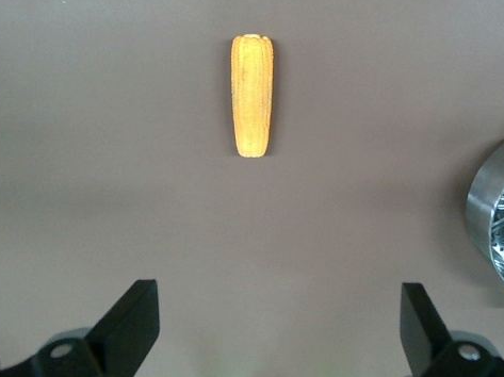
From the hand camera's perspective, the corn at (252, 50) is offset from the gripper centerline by 13.0cm up.
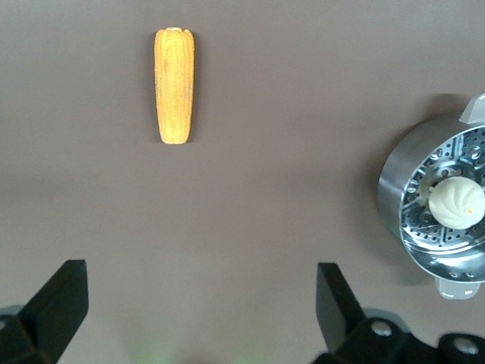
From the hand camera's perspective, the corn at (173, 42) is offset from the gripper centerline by 13.0cm up.
